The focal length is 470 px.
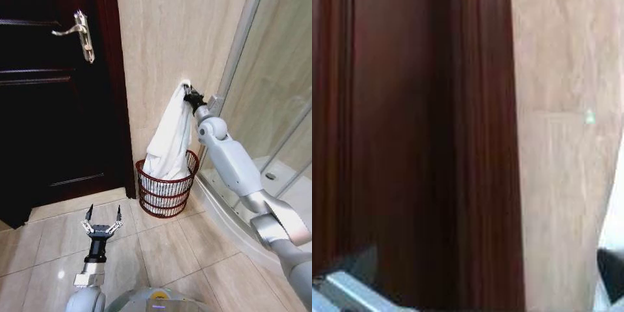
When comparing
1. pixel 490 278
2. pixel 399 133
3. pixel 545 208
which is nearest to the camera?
pixel 490 278

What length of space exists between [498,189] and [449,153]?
3.07 inches

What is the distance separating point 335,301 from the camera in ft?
0.481

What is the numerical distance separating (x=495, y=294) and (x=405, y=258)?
15.0 centimetres

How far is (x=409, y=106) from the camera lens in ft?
2.144

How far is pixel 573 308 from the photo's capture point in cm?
58.5

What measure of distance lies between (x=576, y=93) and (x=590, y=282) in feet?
0.611

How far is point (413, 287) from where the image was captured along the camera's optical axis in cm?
63.1

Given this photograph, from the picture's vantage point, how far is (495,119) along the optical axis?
0.565m

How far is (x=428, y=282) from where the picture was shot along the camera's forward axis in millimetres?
632

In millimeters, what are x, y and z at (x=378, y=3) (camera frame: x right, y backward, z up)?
(-129, -655, 165)

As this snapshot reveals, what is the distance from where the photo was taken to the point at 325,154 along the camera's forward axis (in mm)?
613

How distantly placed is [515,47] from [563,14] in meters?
0.087

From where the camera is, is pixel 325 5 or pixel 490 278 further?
pixel 325 5

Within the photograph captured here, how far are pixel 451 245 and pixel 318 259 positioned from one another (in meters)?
0.170

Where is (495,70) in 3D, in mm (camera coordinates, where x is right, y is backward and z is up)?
(34, -573, 81)

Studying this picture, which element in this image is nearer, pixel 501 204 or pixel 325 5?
pixel 501 204

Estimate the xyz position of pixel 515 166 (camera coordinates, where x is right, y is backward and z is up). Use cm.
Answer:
(5.6, -56.1, -0.7)

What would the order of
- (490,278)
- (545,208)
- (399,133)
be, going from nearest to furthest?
(490,278)
(545,208)
(399,133)

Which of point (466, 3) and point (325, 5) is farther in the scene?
point (325, 5)

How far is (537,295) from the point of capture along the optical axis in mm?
572

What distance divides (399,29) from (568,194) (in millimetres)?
293

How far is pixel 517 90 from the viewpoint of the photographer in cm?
59.9
